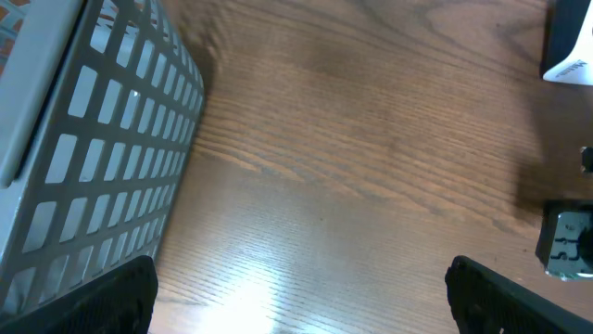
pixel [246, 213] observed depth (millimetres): 389
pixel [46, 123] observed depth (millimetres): 138
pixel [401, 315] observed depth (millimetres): 379
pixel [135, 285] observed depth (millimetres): 88
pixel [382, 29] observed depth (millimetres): 395
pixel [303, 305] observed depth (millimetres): 383
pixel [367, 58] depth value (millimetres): 393
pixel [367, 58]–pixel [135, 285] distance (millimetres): 380
